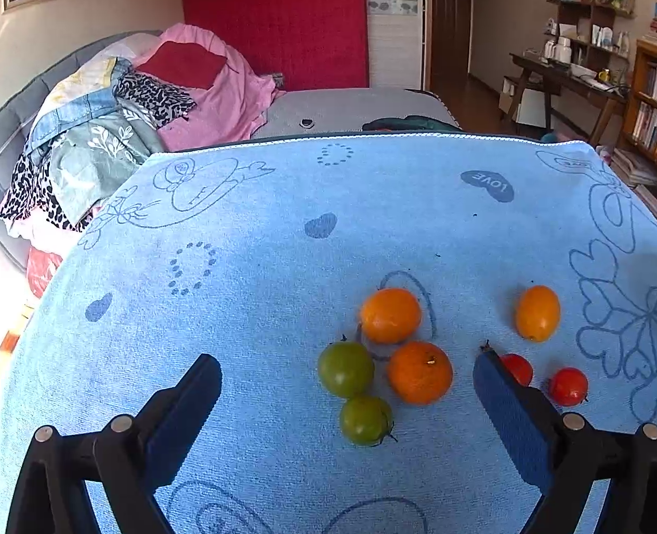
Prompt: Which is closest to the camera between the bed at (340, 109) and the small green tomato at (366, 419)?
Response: the small green tomato

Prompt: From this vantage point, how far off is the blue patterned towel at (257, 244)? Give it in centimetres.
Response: 29.3 centimetres

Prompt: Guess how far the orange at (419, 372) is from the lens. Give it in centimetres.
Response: 16.6 centimetres

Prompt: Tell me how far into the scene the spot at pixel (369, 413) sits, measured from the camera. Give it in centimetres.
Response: 15.7 centimetres

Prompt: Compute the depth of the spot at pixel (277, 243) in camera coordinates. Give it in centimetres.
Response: 29.2 centimetres

